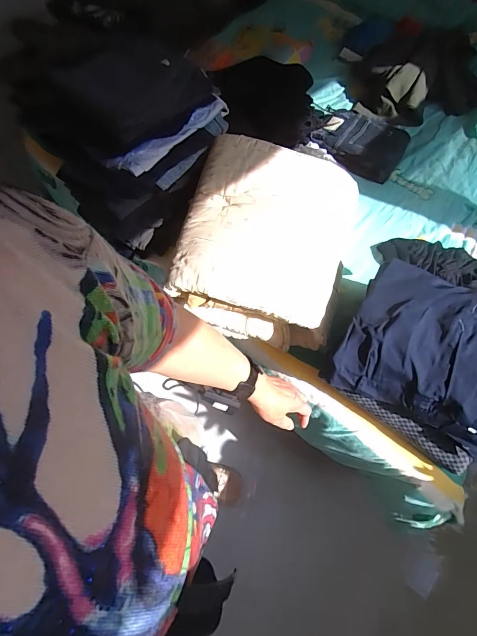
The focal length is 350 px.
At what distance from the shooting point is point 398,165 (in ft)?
3.798

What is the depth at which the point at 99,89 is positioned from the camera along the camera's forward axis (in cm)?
86.5

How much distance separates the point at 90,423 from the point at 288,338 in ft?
2.414

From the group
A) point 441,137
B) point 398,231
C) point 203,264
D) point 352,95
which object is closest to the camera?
point 203,264

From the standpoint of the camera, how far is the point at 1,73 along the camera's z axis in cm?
103.9

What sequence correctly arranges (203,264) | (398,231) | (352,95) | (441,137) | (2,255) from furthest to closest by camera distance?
(352,95) → (441,137) → (398,231) → (203,264) → (2,255)

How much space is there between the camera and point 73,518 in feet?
0.677

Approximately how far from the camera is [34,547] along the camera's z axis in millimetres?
193

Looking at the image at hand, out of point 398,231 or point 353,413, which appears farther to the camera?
point 398,231

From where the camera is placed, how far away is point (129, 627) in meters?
0.238

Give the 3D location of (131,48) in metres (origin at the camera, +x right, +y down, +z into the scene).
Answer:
(-0.282, -0.714, 0.879)

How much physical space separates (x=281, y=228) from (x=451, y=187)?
0.701 m

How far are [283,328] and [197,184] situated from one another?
474mm

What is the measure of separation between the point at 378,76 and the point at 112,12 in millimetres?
999

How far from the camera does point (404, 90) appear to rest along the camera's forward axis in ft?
3.942

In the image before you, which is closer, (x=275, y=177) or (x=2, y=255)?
(x=2, y=255)

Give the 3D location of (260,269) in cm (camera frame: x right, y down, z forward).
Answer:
(5.6, -12.1, 84.4)

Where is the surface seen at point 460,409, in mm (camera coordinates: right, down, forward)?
(434, 175, 682)

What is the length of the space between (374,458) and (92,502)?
80.6cm

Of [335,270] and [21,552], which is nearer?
[21,552]

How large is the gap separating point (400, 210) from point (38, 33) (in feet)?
4.090

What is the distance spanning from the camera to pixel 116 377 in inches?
8.97

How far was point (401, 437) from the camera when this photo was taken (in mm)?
817
